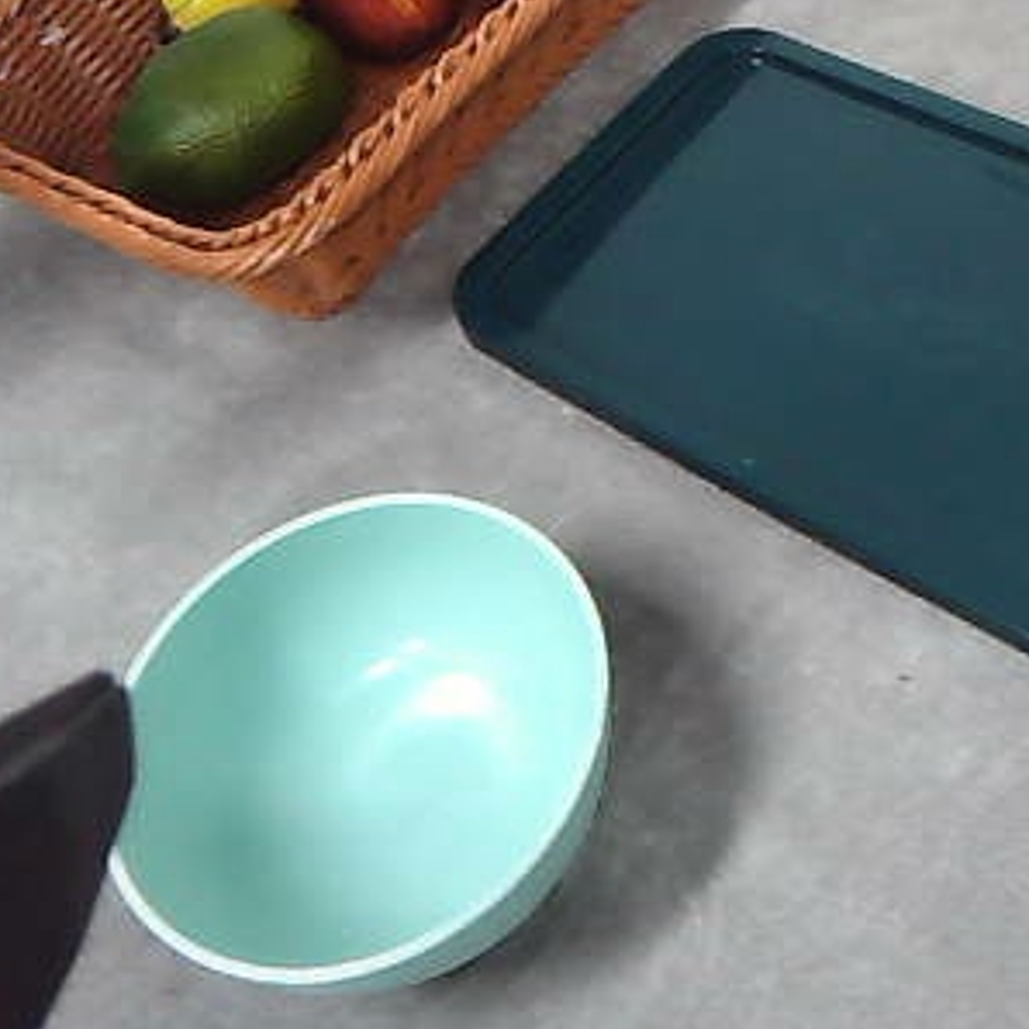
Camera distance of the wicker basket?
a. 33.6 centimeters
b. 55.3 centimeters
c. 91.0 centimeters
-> b
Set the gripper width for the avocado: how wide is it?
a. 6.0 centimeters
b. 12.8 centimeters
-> a
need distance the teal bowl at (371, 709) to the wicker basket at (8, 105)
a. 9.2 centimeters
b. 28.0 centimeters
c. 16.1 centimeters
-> b
